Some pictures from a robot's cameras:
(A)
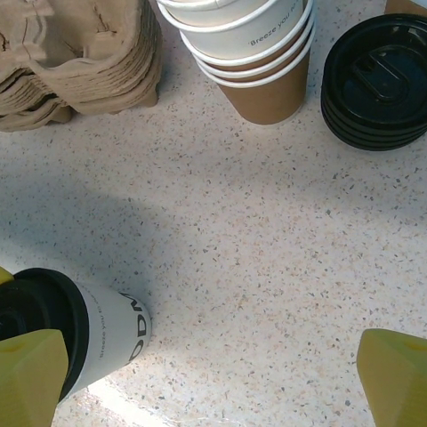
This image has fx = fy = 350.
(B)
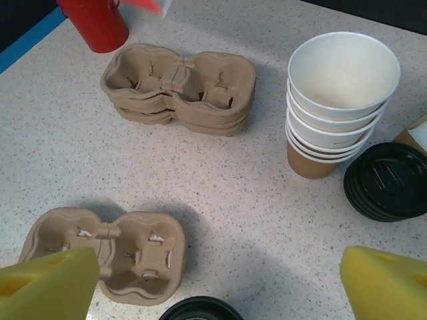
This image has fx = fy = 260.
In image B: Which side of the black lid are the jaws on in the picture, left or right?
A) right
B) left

B

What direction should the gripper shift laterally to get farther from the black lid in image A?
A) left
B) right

B

